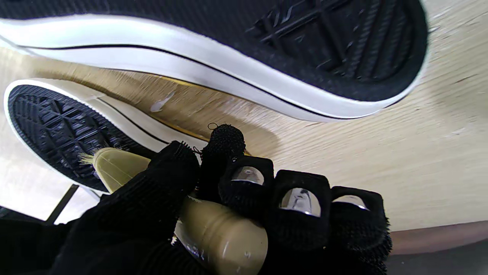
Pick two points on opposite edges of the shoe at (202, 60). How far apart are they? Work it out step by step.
Real size: about 15.0 cm
Endpoints: (63, 60), (425, 60)
Apparent size = 425 - 63 = 362 px
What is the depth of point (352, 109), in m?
0.086
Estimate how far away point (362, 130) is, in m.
0.177
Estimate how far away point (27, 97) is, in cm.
16.8
